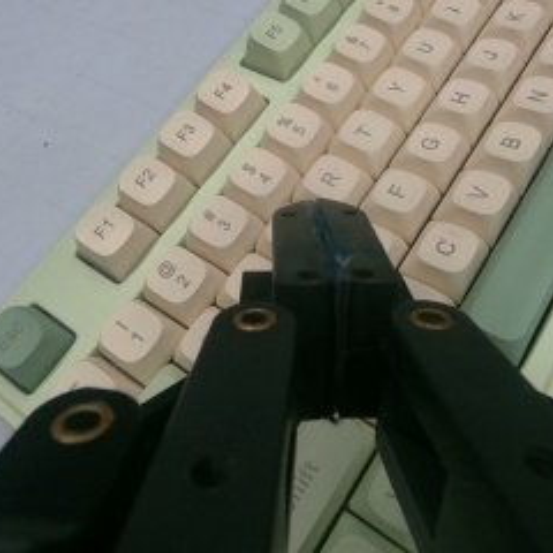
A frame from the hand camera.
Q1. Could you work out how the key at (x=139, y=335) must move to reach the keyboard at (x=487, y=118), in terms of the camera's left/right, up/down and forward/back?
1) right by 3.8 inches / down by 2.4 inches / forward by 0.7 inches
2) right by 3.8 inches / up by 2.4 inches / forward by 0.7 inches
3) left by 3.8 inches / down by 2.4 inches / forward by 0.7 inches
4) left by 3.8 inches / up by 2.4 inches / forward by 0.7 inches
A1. 2

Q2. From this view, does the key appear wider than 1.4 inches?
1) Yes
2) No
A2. 2

